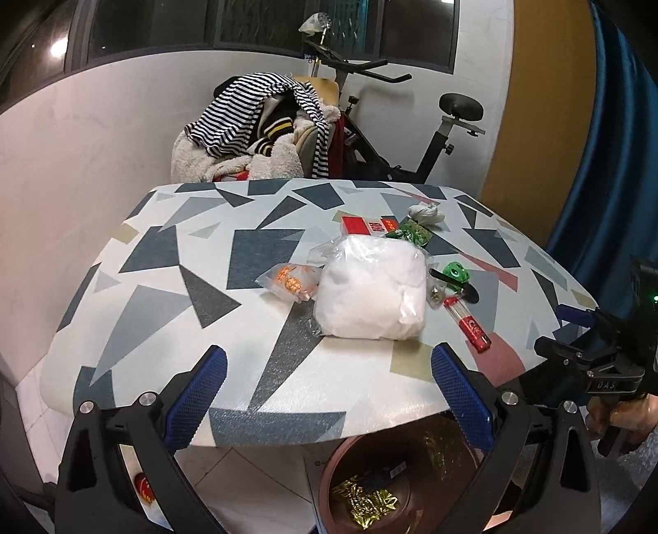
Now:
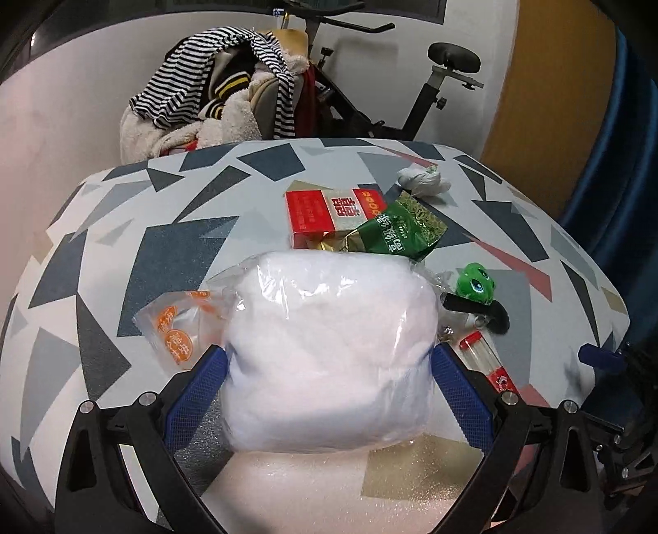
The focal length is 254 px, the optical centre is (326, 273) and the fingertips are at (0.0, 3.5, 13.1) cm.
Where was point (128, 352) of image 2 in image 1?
[237, 297]
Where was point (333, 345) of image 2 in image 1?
[379, 271]
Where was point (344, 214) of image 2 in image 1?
[376, 230]
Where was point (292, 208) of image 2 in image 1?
[345, 225]
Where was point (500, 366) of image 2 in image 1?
[470, 315]
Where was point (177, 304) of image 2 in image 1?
[288, 265]
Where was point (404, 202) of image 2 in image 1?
[410, 224]
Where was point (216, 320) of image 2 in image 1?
[312, 274]
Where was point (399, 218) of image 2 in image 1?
[406, 231]
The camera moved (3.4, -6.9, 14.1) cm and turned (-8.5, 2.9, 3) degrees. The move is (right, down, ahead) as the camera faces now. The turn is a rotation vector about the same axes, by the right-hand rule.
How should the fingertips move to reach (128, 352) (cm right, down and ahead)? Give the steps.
Same point in image 1: (237, 297)
Lens distortion: too large to triangulate
Depth ≈ 14.4 cm
Right of the camera ≈ -15.4 cm
Down from the camera ≈ 6.1 cm
Offset = (right, down, depth) - fingertips = (-15.4, 6.1, 14.4) - (0.0, 3.5, 13.1) = (-15.4, 2.6, 1.3) cm
Between the fingers? no
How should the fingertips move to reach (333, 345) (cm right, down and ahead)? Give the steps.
Same point in image 1: (379, 271)
Lens distortion: small
Corrected for the turn = (379, 271) rotated by (8.5, -2.9, -3) degrees = (365, 231)
Disparity in y = 231 - 345 = -114 px
Pixels from centre = 231 - 273 = -42 px
Depth = (focal length · move down - pixels from centre · move ahead) / disparity = (254 · (-6.9) - (-42) · 14.1) / (-114) = (-1752.6 - (-592.2)) / (-114) = -1160.4 / (-114) = 10.2 cm
Right of the camera = (x - centre x) · depth / focal length = (333 - 326) · 10.2 / 254 = 0.3 cm
Down from the camera = (y - centre y) · depth / focal length = (345 - 273) · 10.2 / 254 = 2.9 cm
Offset = (right, down, depth) - fingertips = (0.3, 2.9, 10.2) - (0.0, 3.5, 13.1) = (0.3, -0.6, -2.9) cm
Between the fingers? maybe
